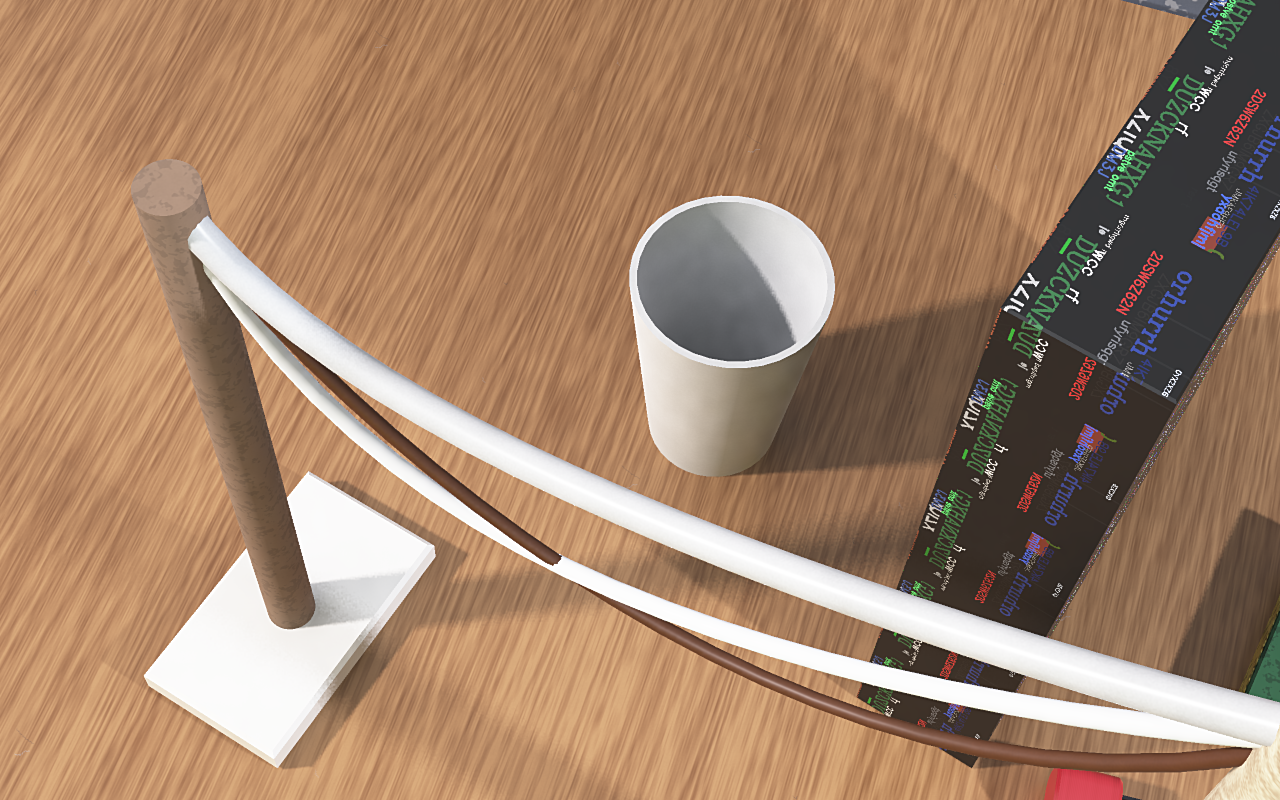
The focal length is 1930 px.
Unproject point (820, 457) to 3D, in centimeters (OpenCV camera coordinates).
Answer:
(8.0, 2.6, 85.6)

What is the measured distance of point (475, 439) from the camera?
55.0 centimetres

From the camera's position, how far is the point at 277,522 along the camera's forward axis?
2.328 feet

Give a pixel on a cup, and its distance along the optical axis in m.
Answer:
(725, 310), 0.839 m

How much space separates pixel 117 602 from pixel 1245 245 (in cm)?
48.7

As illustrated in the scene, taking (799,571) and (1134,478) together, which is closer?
(799,571)

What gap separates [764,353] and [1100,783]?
231 mm

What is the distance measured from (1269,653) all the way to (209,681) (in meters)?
0.43

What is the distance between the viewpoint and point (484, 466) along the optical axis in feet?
2.78

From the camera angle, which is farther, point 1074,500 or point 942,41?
point 942,41

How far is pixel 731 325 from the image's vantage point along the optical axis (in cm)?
84.7

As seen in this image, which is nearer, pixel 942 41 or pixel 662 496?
pixel 662 496

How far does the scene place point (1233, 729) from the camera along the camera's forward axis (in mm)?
434

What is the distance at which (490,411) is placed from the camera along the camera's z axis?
861 mm

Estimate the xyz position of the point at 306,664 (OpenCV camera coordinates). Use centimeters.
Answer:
(-13.5, 10.7, 78.2)

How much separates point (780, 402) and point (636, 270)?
85 millimetres

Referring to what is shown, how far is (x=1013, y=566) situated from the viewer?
643 mm

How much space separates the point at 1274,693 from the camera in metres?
0.78
